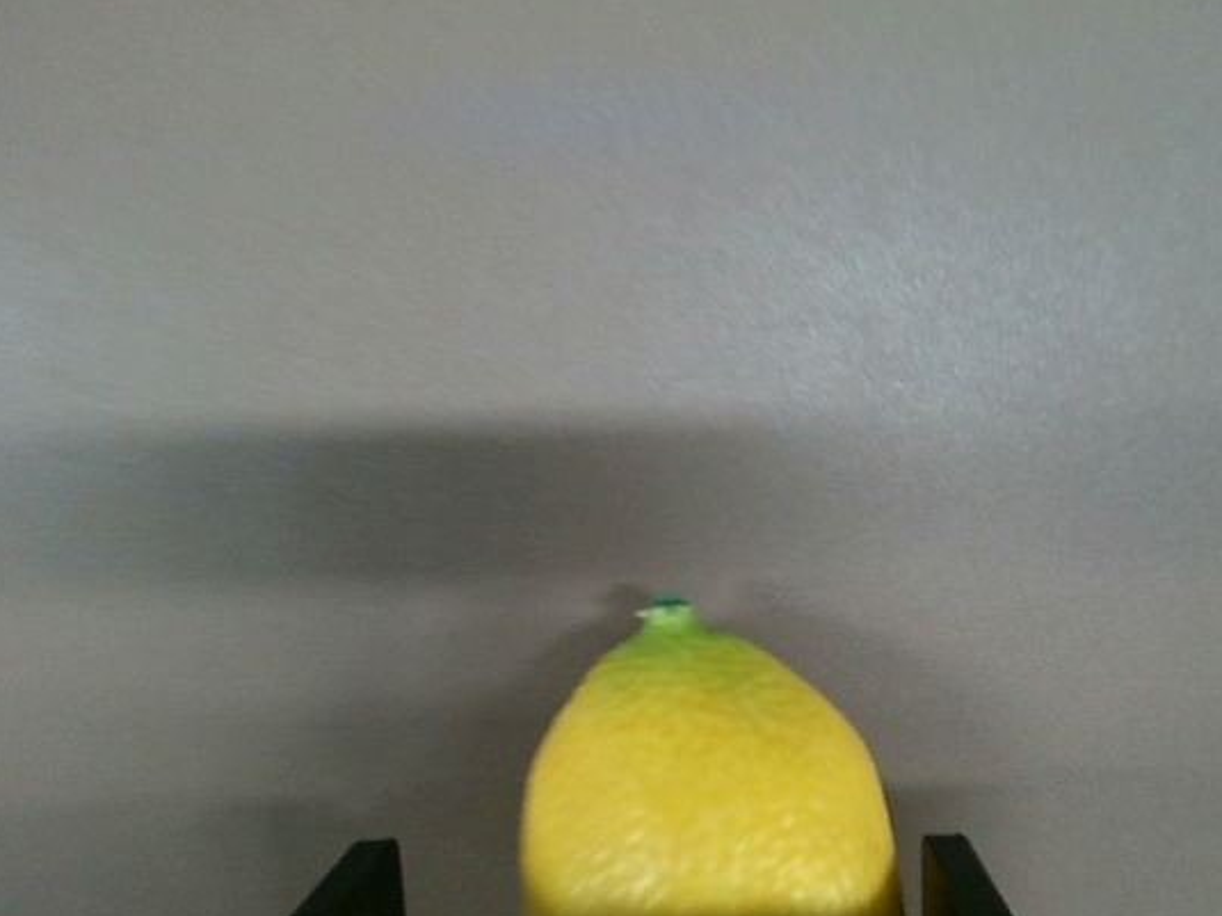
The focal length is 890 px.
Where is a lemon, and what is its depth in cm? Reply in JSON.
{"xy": [713, 912], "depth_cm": 11.7}
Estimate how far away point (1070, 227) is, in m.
0.16
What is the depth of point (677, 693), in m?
0.14
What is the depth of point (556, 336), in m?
0.16
